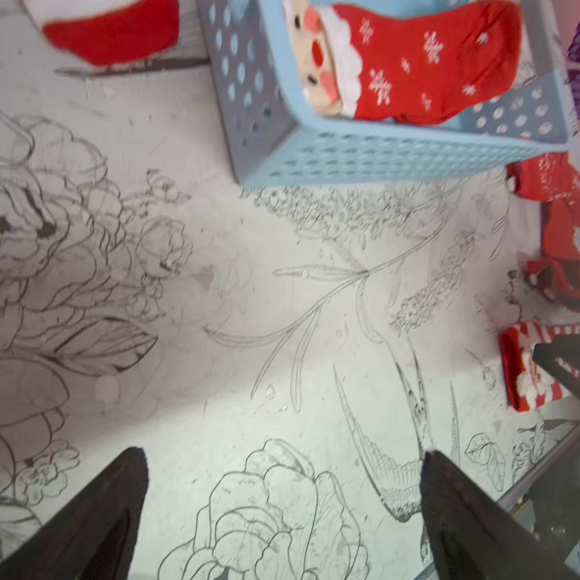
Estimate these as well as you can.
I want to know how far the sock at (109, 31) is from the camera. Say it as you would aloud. Seventeen centimetres
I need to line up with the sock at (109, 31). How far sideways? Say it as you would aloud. Nine centimetres left
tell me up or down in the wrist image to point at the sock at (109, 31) Up
